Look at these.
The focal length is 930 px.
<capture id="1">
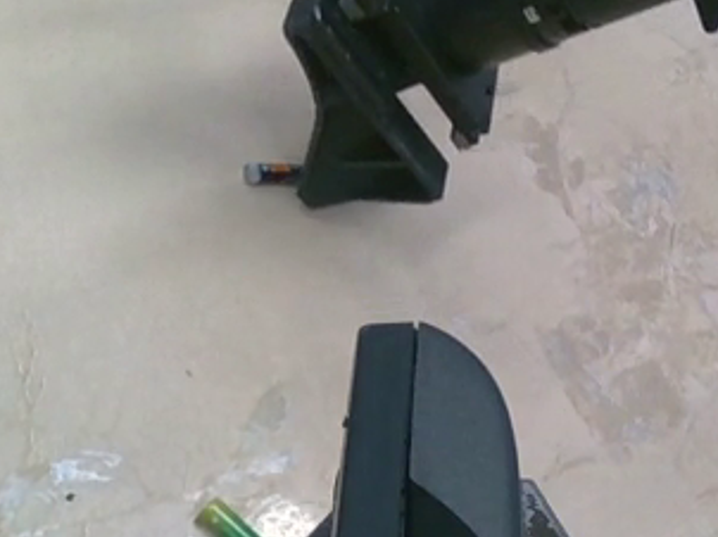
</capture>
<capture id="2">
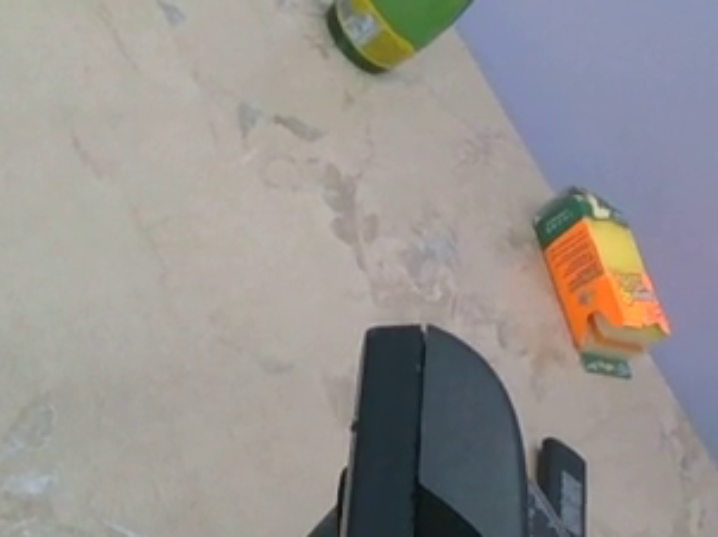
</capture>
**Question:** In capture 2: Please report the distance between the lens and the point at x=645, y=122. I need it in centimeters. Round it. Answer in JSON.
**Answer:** {"answer_cm": 78}

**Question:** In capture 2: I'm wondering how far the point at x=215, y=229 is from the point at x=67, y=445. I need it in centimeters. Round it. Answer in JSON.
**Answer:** {"answer_cm": 15}

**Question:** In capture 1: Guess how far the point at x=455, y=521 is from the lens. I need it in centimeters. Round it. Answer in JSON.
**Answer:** {"answer_cm": 7}

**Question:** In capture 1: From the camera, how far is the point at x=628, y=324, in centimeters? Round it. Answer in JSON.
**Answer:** {"answer_cm": 51}

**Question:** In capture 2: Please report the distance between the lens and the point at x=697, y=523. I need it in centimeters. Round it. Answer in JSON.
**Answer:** {"answer_cm": 68}

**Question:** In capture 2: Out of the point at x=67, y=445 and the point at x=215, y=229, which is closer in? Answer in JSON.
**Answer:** {"answer": "point at x=67, y=445"}

